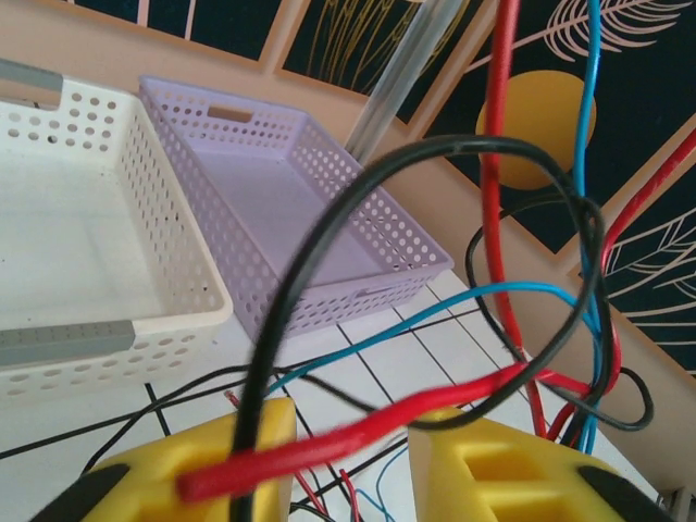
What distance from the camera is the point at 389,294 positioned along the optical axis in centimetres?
46.7

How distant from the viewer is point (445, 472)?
0.210 ft

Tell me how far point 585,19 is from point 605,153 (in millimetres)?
189

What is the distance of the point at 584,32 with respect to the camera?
589 millimetres

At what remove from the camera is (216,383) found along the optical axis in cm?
32.9

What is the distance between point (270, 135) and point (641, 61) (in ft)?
1.648

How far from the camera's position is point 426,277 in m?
0.499

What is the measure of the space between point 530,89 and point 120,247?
0.600 metres

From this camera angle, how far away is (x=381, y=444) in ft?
1.189

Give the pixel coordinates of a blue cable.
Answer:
(435,310)

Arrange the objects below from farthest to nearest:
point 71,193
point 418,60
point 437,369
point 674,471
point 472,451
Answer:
point 418,60
point 674,471
point 437,369
point 71,193
point 472,451

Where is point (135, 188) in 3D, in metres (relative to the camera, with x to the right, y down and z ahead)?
(-0.201, -0.071, 0.408)

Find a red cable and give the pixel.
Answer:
(386,422)

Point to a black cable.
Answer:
[327,233]

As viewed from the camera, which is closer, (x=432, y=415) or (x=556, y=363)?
(x=432, y=415)

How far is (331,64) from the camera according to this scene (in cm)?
69.1

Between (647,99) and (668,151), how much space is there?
73mm

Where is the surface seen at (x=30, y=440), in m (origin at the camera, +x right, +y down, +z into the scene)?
(-0.179, 0.101, 0.242)

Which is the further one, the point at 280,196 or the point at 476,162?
the point at 476,162

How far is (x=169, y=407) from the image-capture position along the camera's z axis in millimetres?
296
